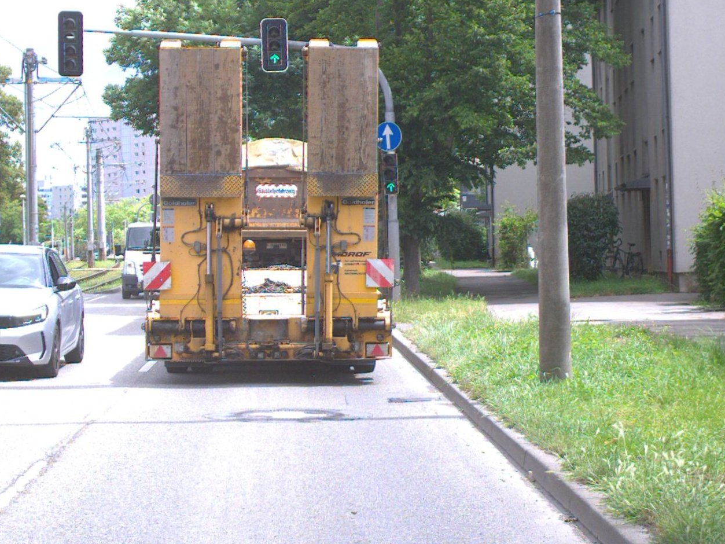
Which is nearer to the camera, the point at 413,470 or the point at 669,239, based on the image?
the point at 413,470

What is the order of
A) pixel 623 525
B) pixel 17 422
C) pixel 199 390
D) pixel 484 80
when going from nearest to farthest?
pixel 623 525 < pixel 17 422 < pixel 199 390 < pixel 484 80

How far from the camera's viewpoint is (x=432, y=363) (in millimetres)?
23541

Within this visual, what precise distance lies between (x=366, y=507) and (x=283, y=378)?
1017 centimetres

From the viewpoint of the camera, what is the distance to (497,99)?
39965 millimetres

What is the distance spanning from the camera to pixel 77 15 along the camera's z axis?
39655mm

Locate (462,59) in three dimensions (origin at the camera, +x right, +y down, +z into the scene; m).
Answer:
(2.04, -4.34, 40.84)

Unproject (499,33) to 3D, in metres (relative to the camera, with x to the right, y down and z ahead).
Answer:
(2.70, -4.67, 39.22)

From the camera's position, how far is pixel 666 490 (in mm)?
9835

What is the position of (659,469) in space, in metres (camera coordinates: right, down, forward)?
(1.68, 1.11, 11.27)

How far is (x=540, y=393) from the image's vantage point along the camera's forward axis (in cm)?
1601

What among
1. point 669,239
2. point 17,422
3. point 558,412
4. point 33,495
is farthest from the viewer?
point 669,239

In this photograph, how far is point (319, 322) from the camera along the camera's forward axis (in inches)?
781

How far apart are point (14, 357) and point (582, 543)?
12283 millimetres

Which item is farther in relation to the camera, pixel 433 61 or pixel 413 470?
pixel 433 61

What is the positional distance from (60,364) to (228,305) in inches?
106

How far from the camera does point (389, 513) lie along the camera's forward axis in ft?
36.2

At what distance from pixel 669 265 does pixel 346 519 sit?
39994 mm

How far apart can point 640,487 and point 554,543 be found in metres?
0.53

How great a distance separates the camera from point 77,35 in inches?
1563

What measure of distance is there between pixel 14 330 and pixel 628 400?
8050 millimetres

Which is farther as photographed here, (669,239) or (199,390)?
(669,239)

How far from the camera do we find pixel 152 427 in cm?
1575
